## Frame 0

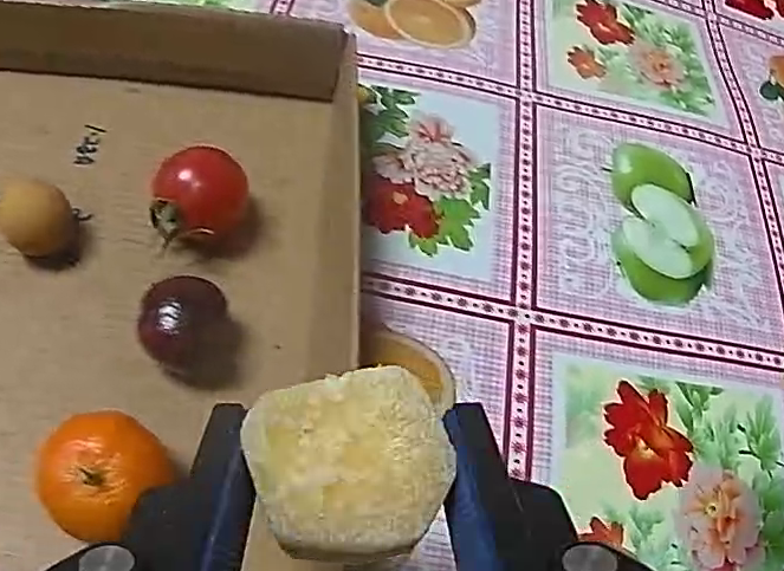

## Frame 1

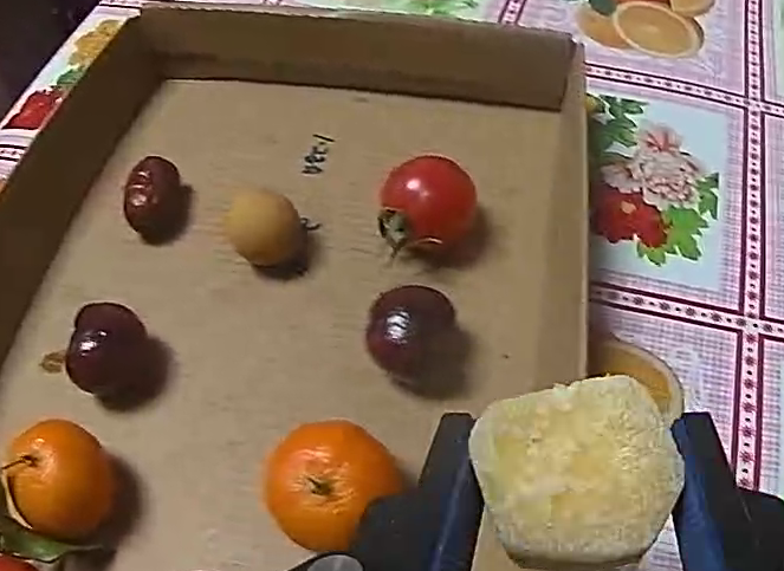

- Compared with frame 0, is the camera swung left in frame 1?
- Yes
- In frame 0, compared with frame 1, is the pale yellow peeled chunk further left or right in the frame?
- Left
